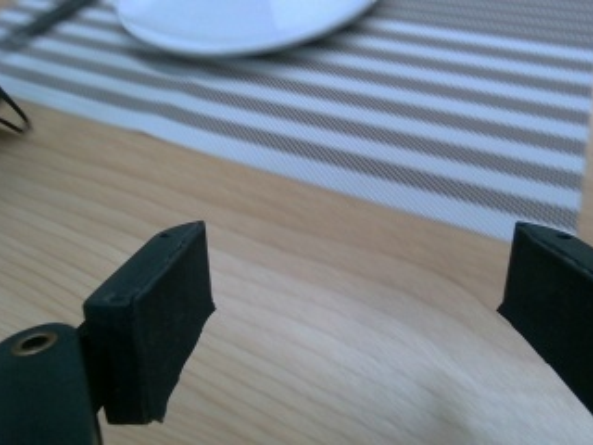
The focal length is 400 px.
Question: Based on this photo, what's the distance between pixel 558,197 and the plate near 236,19?
Answer: 0.238 meters

Question: Quick one: pixel 280,403 nearer the lens than the plate near 236,19? Yes or no?
Answer: yes

Question: What's the depth of pixel 325,91 in this frame?
Answer: 0.234 meters

Question: Which is nearer in depth, pixel 26,52 or pixel 139,345?
Answer: pixel 139,345

